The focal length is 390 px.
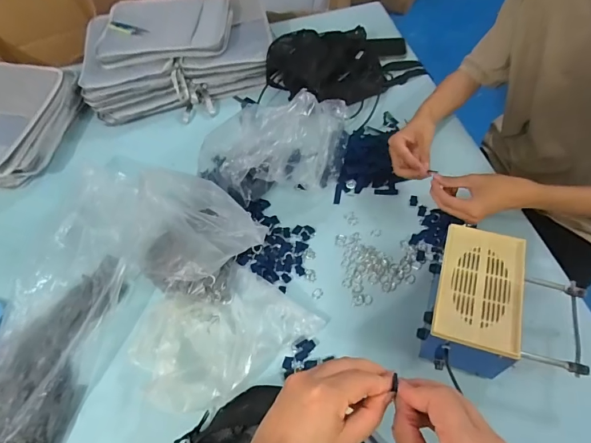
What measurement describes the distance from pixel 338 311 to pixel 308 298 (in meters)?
0.06

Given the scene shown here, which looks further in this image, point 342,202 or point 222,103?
point 222,103

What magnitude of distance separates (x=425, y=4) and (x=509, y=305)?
191.1cm

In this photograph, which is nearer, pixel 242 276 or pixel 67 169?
pixel 242 276

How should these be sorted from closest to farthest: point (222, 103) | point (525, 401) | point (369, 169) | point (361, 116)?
point (525, 401) < point (369, 169) < point (361, 116) < point (222, 103)

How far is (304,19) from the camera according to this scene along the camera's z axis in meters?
1.10

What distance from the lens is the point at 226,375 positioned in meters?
0.59

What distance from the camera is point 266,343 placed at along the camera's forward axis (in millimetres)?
597

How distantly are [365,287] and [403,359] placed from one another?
13.2 centimetres

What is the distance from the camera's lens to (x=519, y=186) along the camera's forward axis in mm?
599

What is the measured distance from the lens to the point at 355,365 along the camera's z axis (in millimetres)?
309

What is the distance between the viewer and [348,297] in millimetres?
667

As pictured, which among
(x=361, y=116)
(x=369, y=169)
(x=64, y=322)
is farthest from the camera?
(x=361, y=116)

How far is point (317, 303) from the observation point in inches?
26.20

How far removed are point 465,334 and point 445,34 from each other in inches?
74.55

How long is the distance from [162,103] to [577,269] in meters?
1.04

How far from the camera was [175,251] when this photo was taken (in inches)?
24.85

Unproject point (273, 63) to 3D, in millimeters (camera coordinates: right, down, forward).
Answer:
(-50, -366, 898)

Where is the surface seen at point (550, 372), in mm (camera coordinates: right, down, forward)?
(363, 215, 535)

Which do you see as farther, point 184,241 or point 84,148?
point 84,148

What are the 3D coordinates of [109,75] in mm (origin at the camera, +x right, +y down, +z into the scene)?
(-427, -338, 915)

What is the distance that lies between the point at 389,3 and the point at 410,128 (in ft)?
5.45

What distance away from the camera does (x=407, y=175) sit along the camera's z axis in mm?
695
